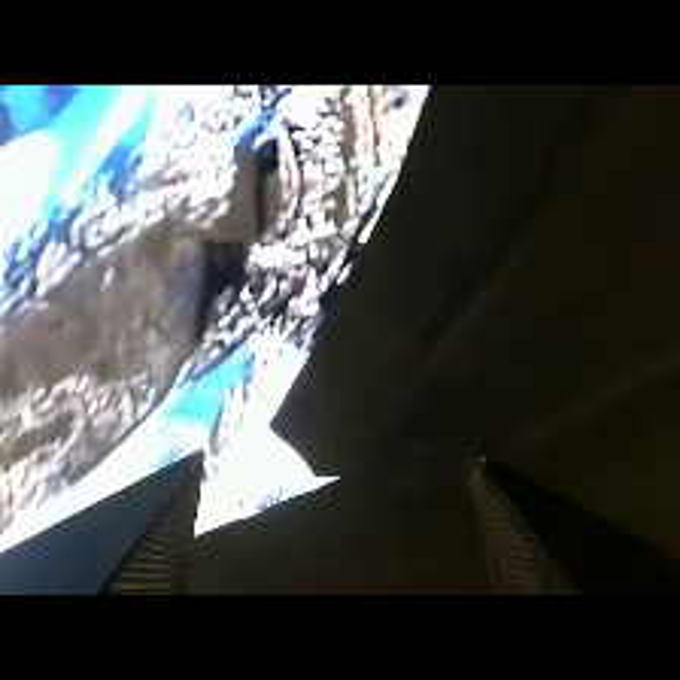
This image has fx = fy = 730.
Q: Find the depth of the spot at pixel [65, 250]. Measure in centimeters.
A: 23.6 cm.
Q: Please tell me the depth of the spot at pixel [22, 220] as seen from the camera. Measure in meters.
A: Roughly 0.233 m from the viewpoint.
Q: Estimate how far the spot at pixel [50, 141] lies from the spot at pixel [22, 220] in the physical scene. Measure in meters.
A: Looks like 0.027 m.
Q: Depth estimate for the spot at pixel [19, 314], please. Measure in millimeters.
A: 243 mm or so.
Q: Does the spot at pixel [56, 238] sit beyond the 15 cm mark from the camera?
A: Yes.
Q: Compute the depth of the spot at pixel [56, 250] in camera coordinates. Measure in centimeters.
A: I'd estimate 23.6 cm.
